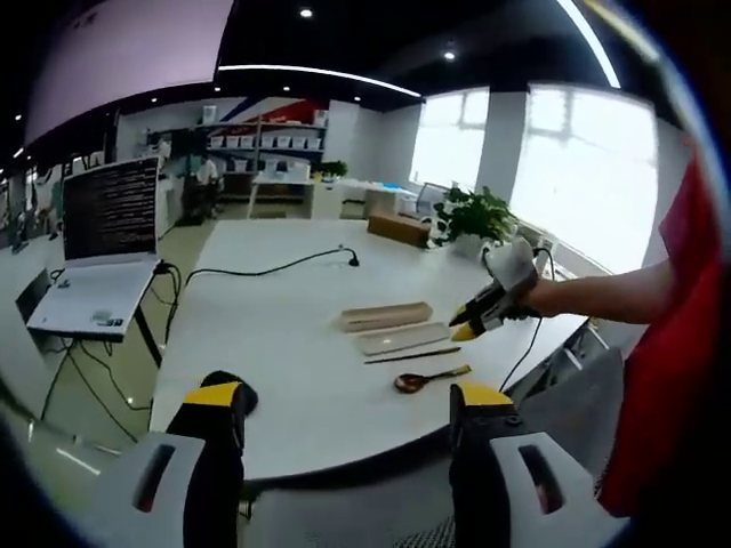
Work out how far pixel (552, 327) is from the camera's viewpoint. 63.0cm.
How far from the camera would you say pixel (360, 466) is? 26.3cm.
I'd like the distance from the camera to pixel (199, 120). 420.8cm.
Tell me the distance from the camera to pixel (366, 276). 76.3cm.
What depth does the camera see pixel (353, 384) at? 39.1cm.
For this image, determine the depth of pixel (273, 138). 514.0cm.
Say the depth of pixel (361, 113). 542.4cm.
